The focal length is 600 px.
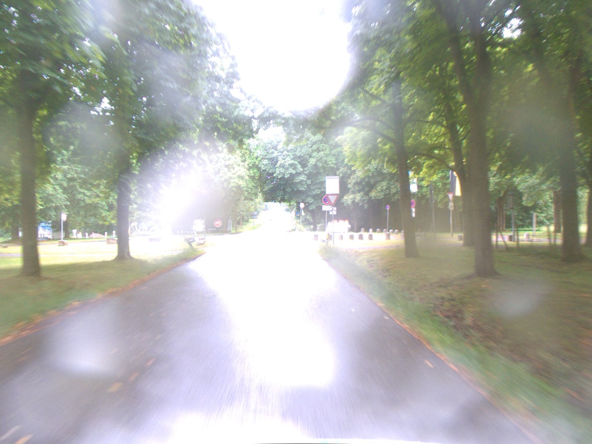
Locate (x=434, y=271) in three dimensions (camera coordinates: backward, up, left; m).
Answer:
(-19.95, -1.56, -4.62)

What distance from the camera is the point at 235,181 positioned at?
72.2 meters

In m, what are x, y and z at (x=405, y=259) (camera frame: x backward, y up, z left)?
(-25.15, -1.49, -4.63)

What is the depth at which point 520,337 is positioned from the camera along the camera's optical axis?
32.3ft

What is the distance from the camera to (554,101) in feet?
70.6

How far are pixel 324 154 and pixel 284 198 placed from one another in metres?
7.47

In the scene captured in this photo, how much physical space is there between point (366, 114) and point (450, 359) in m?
22.9

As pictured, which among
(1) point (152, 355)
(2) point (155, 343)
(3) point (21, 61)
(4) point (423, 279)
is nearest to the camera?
(1) point (152, 355)

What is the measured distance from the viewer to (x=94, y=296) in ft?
41.5

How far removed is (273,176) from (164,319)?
6732 cm

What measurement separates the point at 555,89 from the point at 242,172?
5154cm

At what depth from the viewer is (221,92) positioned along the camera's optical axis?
28.2 m

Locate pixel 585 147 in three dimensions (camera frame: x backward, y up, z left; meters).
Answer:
(-29.32, 3.51, -14.28)

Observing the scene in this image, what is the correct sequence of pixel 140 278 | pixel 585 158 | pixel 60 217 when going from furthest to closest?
pixel 60 217
pixel 585 158
pixel 140 278

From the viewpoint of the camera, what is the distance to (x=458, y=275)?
17691 mm

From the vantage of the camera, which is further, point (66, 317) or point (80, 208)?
point (80, 208)

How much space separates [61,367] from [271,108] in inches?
717

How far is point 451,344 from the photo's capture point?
762 cm

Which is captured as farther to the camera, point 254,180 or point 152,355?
point 254,180

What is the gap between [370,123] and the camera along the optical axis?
26013 millimetres

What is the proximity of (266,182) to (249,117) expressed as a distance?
52.9 meters

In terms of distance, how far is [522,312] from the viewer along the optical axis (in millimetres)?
11129

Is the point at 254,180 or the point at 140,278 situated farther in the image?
the point at 254,180
